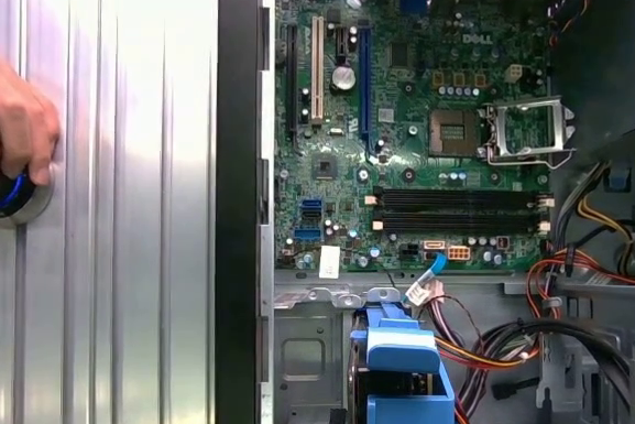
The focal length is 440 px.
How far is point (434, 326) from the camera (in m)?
0.368
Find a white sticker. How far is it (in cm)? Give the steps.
Position in the image: (328, 270)
Endpoints: (328, 277), (331, 245)
Size in pixels = sqrt((331 - 328)**2 + (277 - 245)**2) = 32 px
Real size ~ 2.4 cm
Distance from the camera = focal length * real size / size in pixels = 440 * 2.4 / 32 = 33.0 cm
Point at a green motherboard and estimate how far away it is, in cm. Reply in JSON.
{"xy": [385, 86], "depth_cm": 37.4}
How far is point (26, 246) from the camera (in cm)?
36.4
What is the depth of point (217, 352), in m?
0.203
